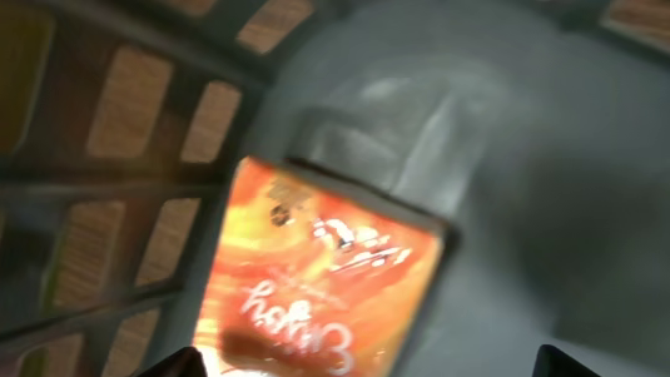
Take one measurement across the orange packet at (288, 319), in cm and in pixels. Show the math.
Physical size ≈ 5.2 cm
Edges: (206, 287), (394, 361)
Apparent size = √((394 - 206)² + (361 - 287)²) = 202 px
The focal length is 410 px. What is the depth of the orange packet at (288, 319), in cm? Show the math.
Depth = focal length × physical size / apparent size = 410 × 5.2 / 202 = 10.6 cm
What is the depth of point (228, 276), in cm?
10.3
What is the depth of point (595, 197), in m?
0.103
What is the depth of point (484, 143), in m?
0.108
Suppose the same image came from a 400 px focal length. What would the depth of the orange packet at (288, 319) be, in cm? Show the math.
Depth = focal length × physical size / apparent size = 400 × 5.2 / 202 = 10.3 cm
